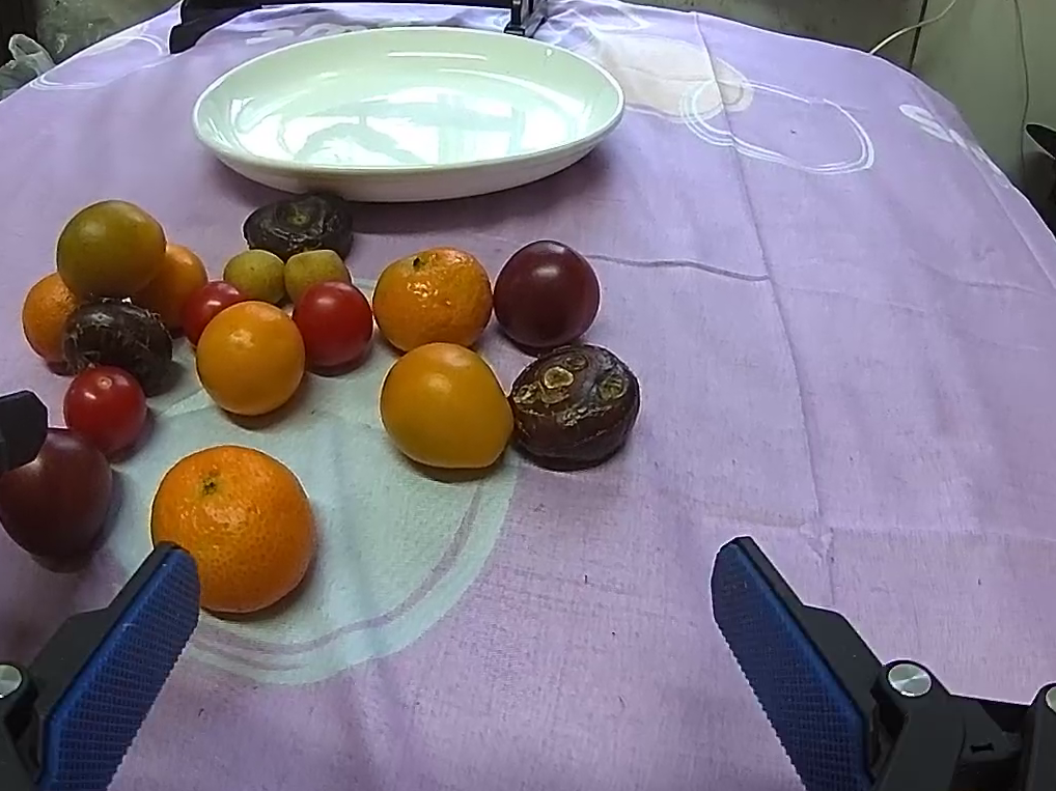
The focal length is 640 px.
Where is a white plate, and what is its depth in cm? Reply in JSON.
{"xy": [370, 116], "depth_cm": 37.7}
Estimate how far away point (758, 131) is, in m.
0.382
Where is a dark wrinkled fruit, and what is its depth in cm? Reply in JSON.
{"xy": [572, 396], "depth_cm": 19.2}
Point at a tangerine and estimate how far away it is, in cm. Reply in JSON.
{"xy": [226, 504], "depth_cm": 14.8}
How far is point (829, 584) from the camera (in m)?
0.163
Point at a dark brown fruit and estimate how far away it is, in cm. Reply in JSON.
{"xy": [544, 289], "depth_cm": 22.0}
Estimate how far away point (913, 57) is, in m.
0.854
